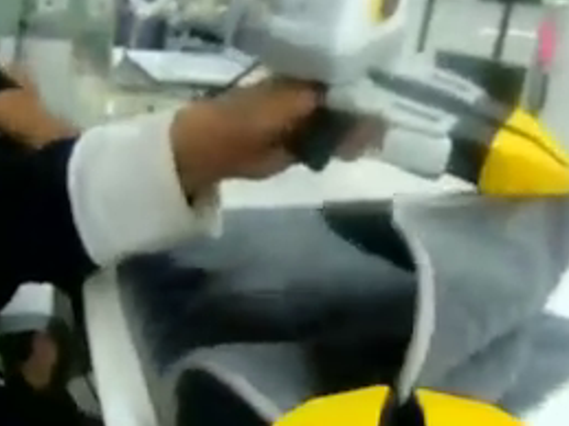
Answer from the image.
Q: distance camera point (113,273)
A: 0.353 metres
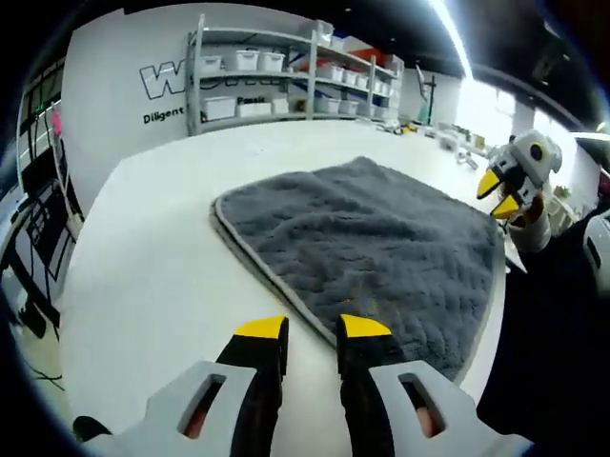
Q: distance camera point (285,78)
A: 2.398 metres
